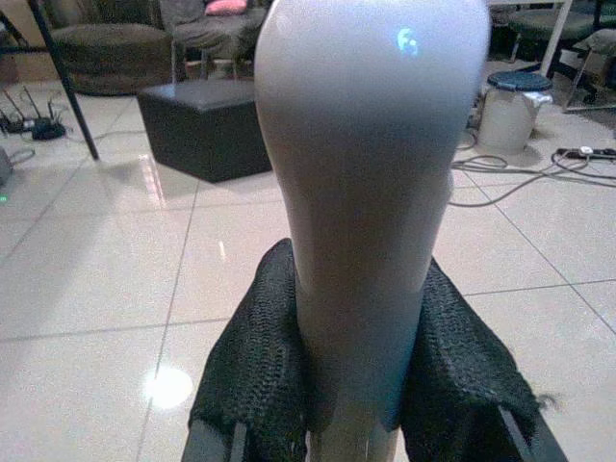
hey which is further back, point (505, 282) or point (365, 84) point (505, 282)
Along the viewing direction, how far away is point (451, 146), in mm? No need to be exact. 71 millimetres
I need to know which of point (558, 176) and point (354, 58) is farther from the camera. point (558, 176)
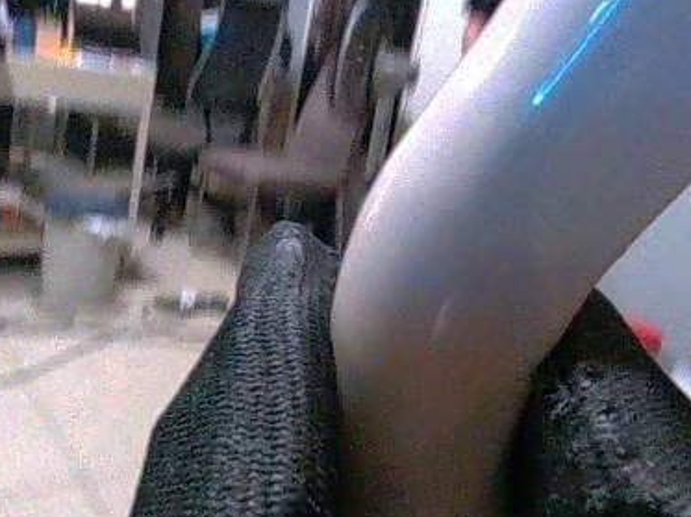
Along the viewing direction, how far away is point (430, 438), in mm? No need to be exact. 67 millimetres
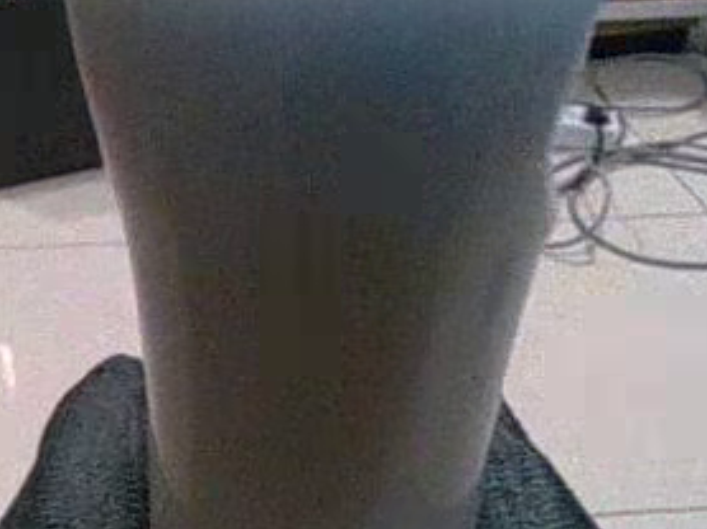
Along the viewing direction, how far away is point (385, 522), in mm? No need to be exact. 57 millimetres
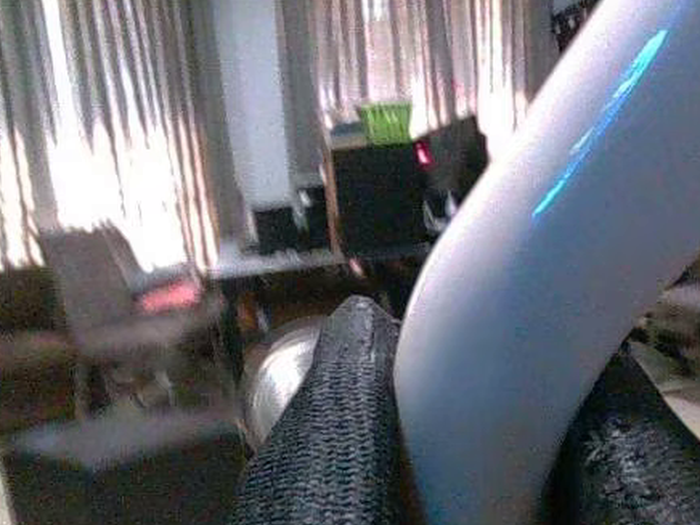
Along the viewing direction, how far away is point (662, 424), in mm? No need to be exact. 64 millimetres
